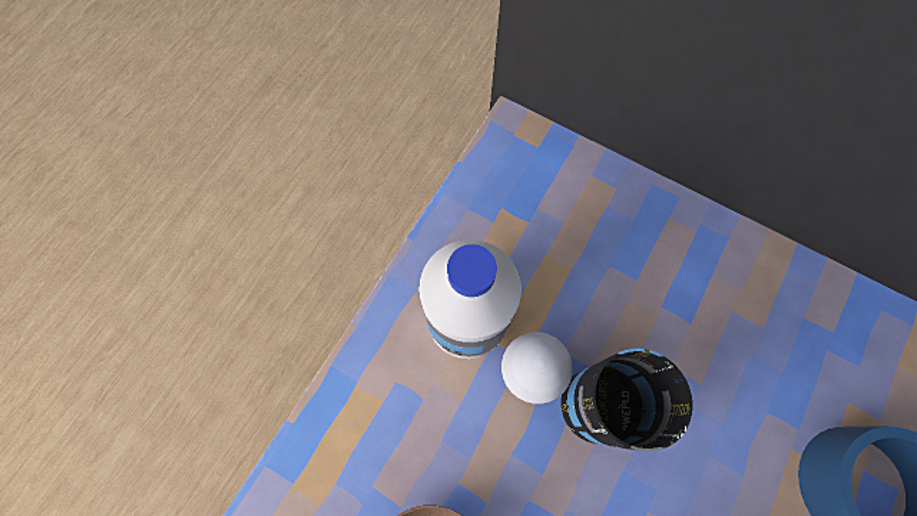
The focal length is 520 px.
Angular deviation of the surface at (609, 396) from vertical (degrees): 90
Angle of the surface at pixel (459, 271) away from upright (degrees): 90
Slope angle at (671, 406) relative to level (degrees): 90
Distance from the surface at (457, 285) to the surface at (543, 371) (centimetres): 12
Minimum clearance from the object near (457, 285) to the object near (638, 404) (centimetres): 6
